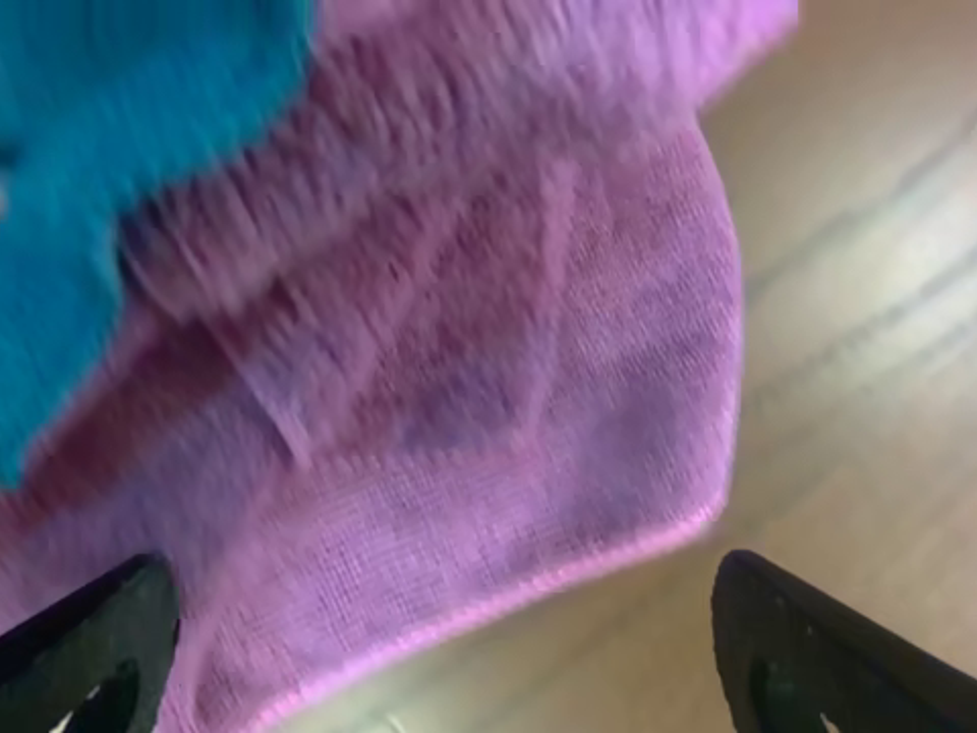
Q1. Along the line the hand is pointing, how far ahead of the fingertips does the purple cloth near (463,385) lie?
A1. 0.041 m.

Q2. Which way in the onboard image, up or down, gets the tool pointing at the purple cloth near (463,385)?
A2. Up.

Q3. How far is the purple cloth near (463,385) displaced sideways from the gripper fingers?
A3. Right 0.006 m.

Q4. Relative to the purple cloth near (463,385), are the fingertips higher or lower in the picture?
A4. Lower.

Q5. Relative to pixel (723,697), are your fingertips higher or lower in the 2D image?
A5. Higher.

